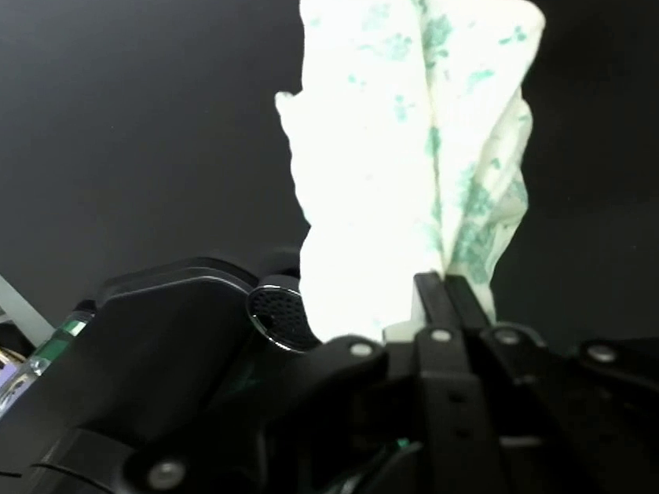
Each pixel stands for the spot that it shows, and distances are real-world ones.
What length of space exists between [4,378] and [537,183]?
193.9 centimetres

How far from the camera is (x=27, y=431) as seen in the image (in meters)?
0.527

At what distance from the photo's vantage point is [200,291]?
0.581 meters

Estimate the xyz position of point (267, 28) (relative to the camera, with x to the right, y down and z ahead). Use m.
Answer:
(-0.042, -0.148, 0.391)

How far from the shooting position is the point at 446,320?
138mm

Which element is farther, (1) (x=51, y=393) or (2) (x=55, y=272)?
(2) (x=55, y=272)

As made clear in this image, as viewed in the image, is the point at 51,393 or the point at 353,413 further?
the point at 51,393

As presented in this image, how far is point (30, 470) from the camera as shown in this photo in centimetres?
44.2

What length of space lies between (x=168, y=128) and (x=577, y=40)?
0.320m

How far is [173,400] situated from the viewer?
1.577ft

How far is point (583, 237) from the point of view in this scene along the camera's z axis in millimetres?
407

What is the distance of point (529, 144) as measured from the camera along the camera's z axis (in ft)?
1.241

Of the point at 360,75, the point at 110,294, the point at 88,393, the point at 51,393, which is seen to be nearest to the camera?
the point at 360,75

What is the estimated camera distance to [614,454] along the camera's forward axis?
0.083 meters

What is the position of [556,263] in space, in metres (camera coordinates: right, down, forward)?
(0.170, 0.012, 0.430)

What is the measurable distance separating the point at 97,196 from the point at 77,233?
8.4 centimetres

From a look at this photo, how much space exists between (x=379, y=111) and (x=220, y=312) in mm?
416

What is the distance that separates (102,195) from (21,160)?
96 mm

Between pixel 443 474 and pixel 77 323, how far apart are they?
28.38 inches

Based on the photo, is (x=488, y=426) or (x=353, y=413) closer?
(x=488, y=426)

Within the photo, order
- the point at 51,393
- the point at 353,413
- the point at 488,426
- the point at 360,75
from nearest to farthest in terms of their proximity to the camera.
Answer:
1. the point at 488,426
2. the point at 353,413
3. the point at 360,75
4. the point at 51,393

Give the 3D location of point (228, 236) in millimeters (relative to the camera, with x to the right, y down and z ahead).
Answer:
(-96, -11, 552)

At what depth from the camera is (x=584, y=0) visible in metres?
0.312
